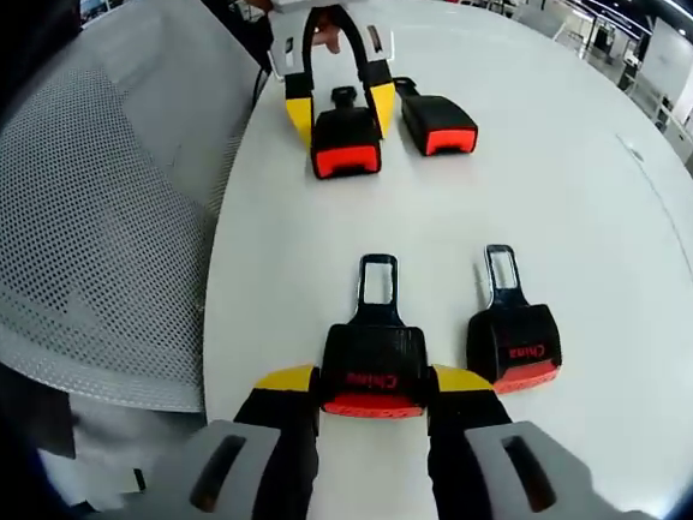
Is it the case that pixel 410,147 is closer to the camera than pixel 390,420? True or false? false
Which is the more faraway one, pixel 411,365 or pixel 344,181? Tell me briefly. Probably pixel 344,181.
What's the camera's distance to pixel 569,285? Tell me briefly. It's roughly 13.3cm from the lens.
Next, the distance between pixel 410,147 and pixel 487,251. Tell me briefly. Around 11.4cm, point to point.
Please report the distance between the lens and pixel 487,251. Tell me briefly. Roughly 14.5cm from the viewpoint.
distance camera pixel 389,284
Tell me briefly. Around 14.7cm.
